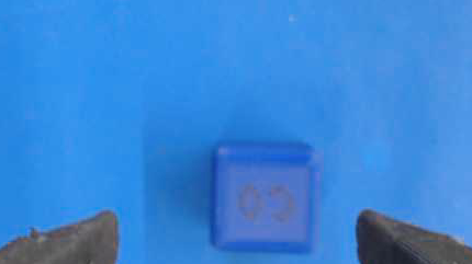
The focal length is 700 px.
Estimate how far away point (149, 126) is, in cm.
30.3
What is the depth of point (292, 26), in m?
0.301
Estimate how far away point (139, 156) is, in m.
0.304
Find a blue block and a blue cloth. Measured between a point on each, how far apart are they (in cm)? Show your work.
Blue block: pixel (265, 196), depth ~ 26.7 cm
Blue cloth: pixel (237, 42), depth ~ 30.1 cm
Offset in the image plane ~ 6.8 cm
Depth offset = 30.1 - 26.7 = 3.4 cm
Distance = sqrt(offset in the image plane**2 + depth offset**2) = sqrt(6.8**2 + 3.4**2) = 7.6 cm
